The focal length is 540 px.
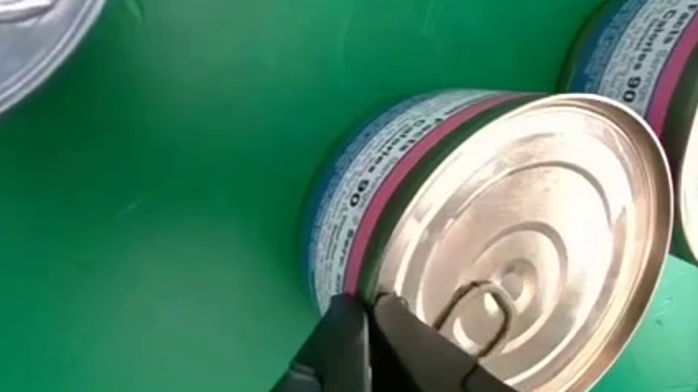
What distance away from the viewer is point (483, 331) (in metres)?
0.12

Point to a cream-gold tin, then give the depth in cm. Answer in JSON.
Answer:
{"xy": [511, 257], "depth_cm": 12.3}

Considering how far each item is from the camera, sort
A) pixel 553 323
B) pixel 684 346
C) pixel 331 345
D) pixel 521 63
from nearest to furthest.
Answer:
pixel 331 345, pixel 553 323, pixel 521 63, pixel 684 346

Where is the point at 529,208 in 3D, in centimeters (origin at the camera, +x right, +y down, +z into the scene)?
(3.9, 0.3, 12.0)

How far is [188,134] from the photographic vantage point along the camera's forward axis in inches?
4.64

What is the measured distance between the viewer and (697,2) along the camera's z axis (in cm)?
14.0

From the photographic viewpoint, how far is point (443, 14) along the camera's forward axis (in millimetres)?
138

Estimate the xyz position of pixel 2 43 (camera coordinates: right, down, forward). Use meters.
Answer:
(-0.048, -0.021, 0.072)

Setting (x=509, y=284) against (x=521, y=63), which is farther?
(x=521, y=63)

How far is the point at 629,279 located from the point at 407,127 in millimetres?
70

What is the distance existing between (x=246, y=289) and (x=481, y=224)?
0.06 meters

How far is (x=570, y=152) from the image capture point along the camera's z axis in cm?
12.0

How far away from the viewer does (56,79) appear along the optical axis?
4.07 inches

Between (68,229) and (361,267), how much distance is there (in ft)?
0.21

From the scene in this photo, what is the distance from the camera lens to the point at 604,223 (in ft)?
0.43

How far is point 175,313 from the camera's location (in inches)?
5.03

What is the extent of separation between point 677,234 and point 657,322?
0.300ft

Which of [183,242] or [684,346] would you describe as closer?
[183,242]
